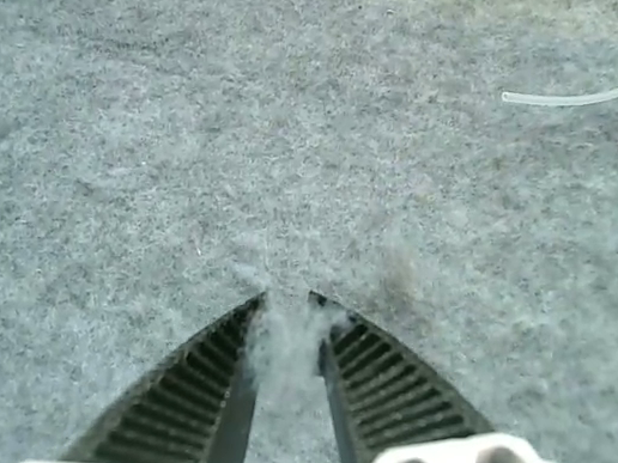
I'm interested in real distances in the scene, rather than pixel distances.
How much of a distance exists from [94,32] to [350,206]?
0.125 metres

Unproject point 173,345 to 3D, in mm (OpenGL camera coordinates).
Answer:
(-42, -35, -166)

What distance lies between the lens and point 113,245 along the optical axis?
0.180 metres

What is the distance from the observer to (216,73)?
205mm

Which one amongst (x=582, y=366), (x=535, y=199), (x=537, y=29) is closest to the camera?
(x=582, y=366)

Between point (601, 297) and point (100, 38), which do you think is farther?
point (100, 38)

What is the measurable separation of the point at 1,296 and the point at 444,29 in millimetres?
185

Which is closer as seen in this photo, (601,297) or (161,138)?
(601,297)

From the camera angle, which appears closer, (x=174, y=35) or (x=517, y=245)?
(x=517, y=245)

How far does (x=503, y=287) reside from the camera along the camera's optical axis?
0.563 ft

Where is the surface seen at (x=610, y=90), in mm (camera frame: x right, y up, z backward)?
(109, 51, -197)

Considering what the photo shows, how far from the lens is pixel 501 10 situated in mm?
212

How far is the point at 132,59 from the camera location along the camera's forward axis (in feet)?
0.683

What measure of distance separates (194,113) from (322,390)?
0.109 m

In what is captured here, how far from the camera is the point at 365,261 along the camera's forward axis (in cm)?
17.5

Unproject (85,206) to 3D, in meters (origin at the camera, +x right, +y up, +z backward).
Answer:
(-0.077, 0.009, -0.185)

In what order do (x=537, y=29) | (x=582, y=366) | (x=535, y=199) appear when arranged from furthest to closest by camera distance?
(x=537, y=29), (x=535, y=199), (x=582, y=366)

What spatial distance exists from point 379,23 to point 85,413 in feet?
0.565

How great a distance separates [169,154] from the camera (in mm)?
192

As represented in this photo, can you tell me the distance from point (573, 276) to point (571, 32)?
98mm

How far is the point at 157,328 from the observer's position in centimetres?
16.9

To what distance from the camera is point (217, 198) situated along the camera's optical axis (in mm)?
185
